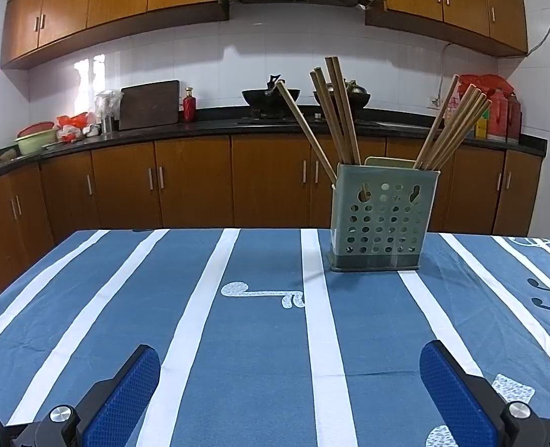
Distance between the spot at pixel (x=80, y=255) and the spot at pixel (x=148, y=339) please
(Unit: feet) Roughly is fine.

1 foot

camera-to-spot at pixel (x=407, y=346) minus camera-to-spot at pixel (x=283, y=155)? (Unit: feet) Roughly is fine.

-4 feet

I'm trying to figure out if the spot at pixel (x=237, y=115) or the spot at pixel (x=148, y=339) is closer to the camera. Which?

The spot at pixel (x=148, y=339)

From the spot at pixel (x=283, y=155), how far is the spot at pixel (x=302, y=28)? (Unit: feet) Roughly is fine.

3 feet

